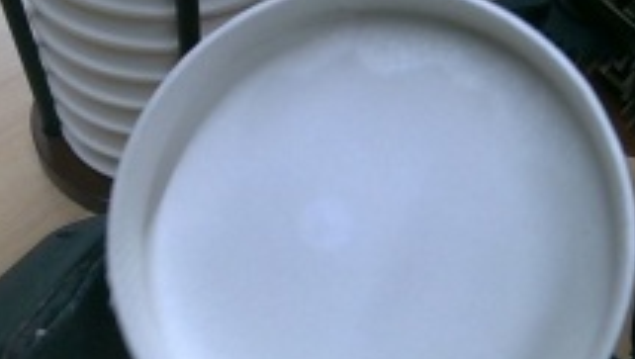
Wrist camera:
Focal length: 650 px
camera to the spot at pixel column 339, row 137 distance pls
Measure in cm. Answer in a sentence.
The range from the camera to the spot at pixel column 339, row 137 is 8.1 cm.
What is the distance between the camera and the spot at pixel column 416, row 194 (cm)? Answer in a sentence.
The distance between the lens and the spot at pixel column 416, row 194 is 8.0 cm.
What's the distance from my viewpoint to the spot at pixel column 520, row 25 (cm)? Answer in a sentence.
Seen from the camera, the spot at pixel column 520, row 25 lies at a depth of 7.5 cm.
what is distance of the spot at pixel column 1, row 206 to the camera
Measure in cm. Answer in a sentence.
The spot at pixel column 1, row 206 lies at roughly 24.2 cm from the camera.
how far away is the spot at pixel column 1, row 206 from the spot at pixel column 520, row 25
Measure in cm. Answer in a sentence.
The 3D distance between the spot at pixel column 520, row 25 and the spot at pixel column 1, row 206 comes to 22.1 cm.
